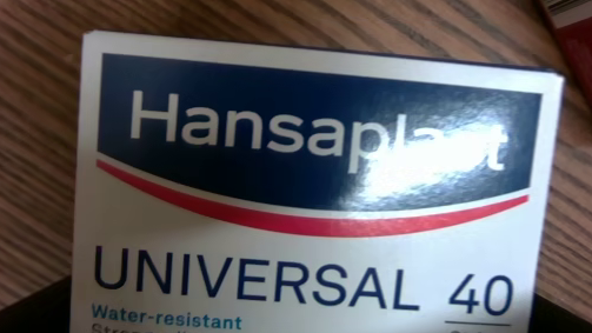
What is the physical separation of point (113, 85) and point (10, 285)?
7.3cm

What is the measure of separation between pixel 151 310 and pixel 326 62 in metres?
0.05

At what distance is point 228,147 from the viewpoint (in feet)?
0.20

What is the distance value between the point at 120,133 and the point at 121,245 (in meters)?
0.02

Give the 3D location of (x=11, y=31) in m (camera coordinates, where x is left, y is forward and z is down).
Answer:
(0.070, 0.091, -0.033)

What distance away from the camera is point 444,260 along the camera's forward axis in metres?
0.07

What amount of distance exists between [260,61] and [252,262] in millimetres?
33

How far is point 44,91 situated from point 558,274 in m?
0.14

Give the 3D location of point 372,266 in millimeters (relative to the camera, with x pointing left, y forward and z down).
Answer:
(-13, 65, 17)

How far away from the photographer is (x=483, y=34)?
9.6cm

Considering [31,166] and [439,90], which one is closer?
[439,90]

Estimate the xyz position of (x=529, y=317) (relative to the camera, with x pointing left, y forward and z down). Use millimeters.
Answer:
(-41, 68, 27)

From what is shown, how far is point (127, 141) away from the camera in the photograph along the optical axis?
2.41 inches

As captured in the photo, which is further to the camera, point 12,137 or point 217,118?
point 12,137

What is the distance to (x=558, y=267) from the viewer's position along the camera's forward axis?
104 mm

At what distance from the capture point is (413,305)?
67mm

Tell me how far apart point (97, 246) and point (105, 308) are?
0.42 inches

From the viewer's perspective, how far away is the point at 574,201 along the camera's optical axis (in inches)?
4.01

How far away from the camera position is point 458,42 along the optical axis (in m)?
0.10

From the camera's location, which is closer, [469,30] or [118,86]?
[118,86]

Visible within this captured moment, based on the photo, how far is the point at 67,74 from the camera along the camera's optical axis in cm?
9.3
